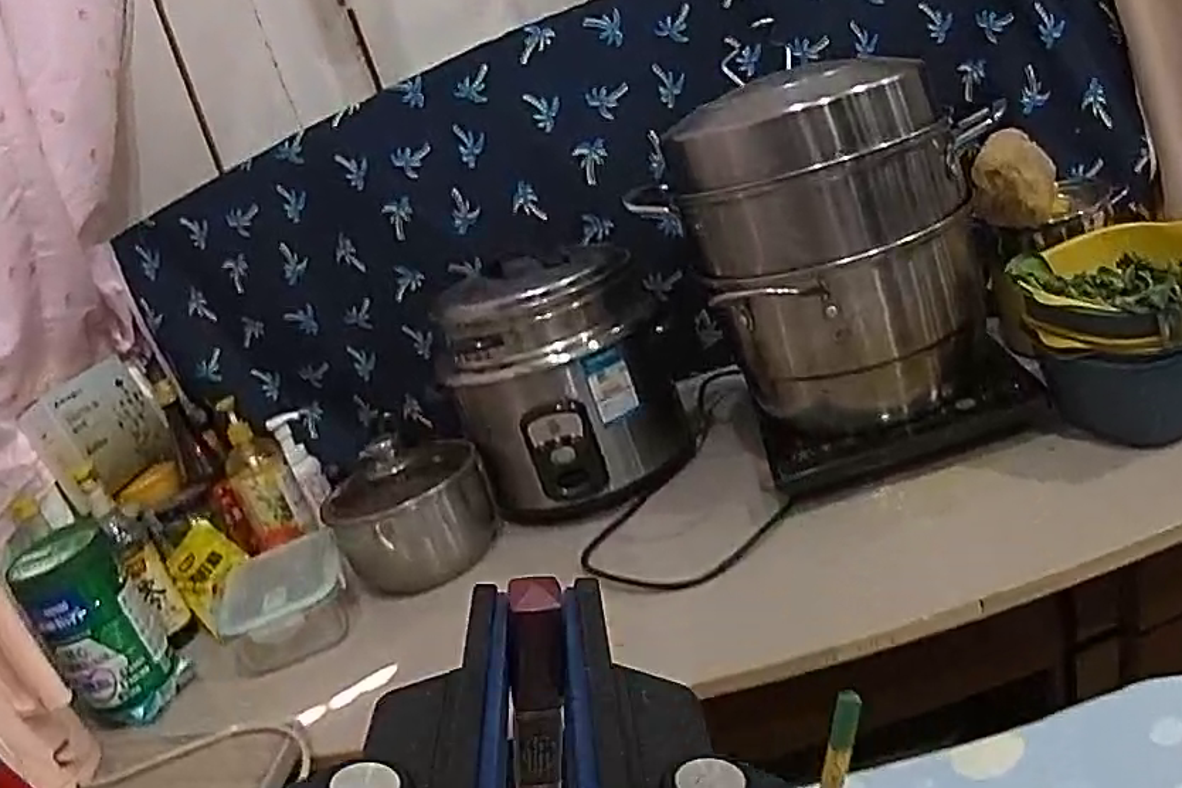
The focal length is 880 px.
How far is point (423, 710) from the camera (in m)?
0.093
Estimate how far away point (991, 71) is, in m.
0.944
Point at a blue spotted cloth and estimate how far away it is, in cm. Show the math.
Position in the image: (285, 285)
Edges: (571, 12), (711, 365)
Size in pixels = √((711 − 571)² + (365 − 12)²) = 380 px
Actual size ≈ 50.6 cm
Depth = focal length × actual size / size in pixels = 880 × 50.6 / 380 = 117.2 cm
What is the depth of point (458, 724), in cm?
9.0
